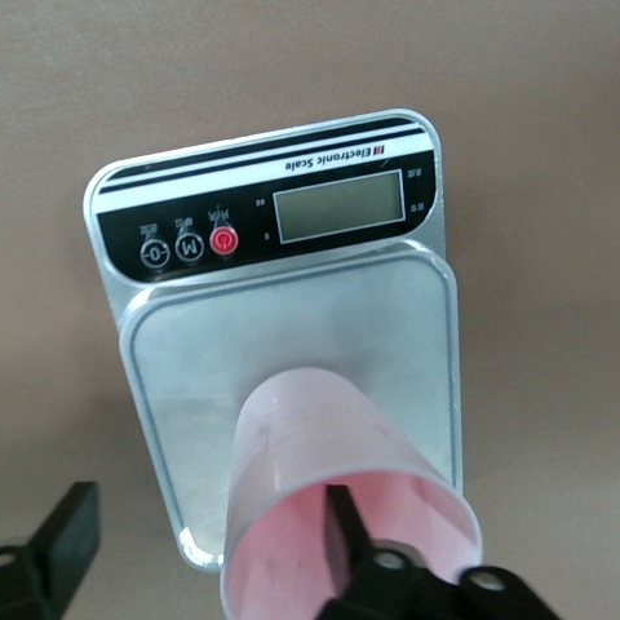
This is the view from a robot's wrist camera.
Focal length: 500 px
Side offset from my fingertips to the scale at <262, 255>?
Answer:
0.7 in right, roughly.
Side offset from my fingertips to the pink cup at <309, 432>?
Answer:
1.3 in right, roughly.
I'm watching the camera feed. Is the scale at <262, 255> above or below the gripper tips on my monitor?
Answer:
In the photo, the scale at <262, 255> is above the gripper tips.
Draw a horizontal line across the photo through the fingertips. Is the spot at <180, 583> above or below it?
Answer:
The spot at <180, 583> appears below the fingertips in the photo.
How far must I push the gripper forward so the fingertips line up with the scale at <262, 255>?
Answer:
About 2.3 in, forward only.
